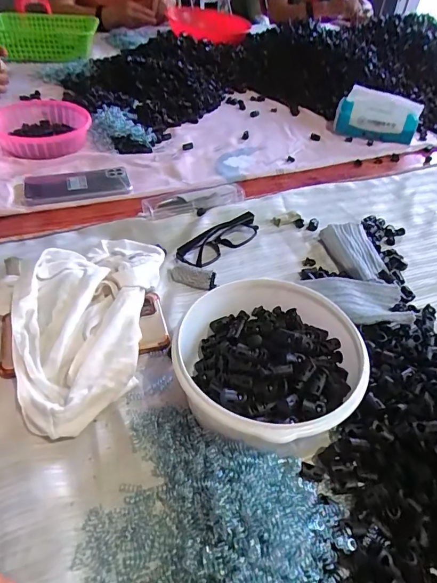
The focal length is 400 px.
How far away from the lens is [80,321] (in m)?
0.41

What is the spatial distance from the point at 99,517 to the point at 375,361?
278mm

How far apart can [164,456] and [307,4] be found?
1.81 metres

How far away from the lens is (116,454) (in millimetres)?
348

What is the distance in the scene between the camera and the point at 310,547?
0.28 meters

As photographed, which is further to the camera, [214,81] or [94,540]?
[214,81]

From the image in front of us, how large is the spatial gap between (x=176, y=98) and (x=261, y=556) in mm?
1239

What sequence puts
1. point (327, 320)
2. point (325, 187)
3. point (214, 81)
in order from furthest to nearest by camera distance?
1. point (214, 81)
2. point (325, 187)
3. point (327, 320)

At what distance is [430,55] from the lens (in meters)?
1.02

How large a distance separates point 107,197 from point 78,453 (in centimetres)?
46.1

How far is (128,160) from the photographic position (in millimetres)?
792

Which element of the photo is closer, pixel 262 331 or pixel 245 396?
pixel 245 396

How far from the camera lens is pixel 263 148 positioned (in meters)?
0.84

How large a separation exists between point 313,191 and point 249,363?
0.45 m

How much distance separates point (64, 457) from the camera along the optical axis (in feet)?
1.13

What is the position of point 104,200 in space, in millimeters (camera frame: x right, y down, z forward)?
(-195, -157, 690)

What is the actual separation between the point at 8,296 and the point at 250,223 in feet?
1.09

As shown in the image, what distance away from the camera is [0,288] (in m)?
0.47

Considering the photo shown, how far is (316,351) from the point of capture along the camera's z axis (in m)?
0.37

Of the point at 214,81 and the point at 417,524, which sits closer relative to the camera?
the point at 417,524

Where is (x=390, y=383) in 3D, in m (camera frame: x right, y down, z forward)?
(0.159, 0.085, 0.370)

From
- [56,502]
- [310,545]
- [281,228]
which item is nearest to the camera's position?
[310,545]

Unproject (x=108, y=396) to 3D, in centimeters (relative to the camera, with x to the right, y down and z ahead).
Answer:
(-10.0, 9.5, 36.5)
